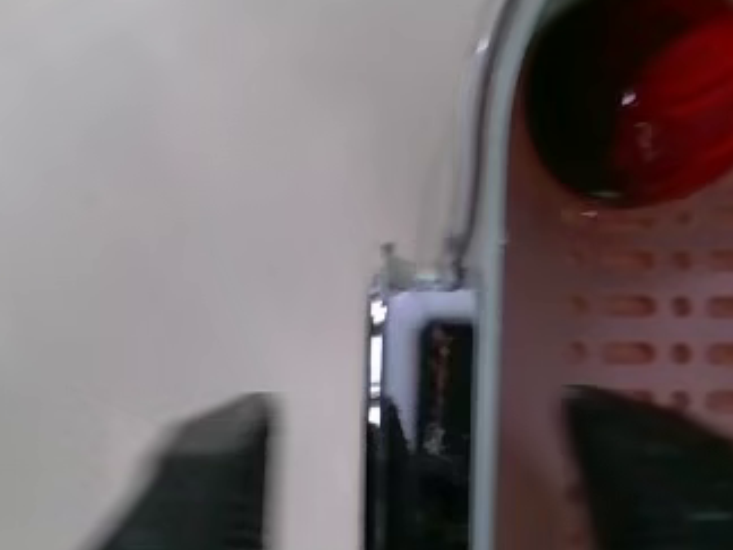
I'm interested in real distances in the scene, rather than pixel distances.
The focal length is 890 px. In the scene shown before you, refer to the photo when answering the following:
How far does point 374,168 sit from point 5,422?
0.266 ft

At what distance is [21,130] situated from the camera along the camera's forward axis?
0.160 metres

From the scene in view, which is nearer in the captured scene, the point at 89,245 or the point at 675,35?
the point at 675,35

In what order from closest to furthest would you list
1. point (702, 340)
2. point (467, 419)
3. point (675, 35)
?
point (467, 419) < point (675, 35) < point (702, 340)

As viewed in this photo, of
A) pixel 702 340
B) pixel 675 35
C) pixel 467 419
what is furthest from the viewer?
pixel 702 340

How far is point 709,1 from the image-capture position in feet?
0.382

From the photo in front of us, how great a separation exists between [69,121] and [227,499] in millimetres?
103

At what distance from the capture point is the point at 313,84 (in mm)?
162

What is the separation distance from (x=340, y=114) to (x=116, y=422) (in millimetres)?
69

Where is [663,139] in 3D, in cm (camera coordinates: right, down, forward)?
(4.0, -1.8, 12.1)

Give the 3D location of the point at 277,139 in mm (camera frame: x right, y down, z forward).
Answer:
(-16, -24, 161)

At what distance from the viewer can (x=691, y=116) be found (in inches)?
4.70

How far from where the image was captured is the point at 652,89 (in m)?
0.118

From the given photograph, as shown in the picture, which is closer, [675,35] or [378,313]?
[378,313]

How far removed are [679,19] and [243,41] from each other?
7.8 centimetres

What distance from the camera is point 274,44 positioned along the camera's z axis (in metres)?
0.162

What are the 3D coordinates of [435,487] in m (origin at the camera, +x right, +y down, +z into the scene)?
(0.007, 0.020, 0.084)

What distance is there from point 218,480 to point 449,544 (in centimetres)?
2.3

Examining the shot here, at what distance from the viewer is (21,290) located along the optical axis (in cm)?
15.9

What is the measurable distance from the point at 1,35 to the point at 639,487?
0.137m

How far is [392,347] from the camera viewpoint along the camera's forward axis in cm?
9.2

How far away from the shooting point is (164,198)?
160 mm
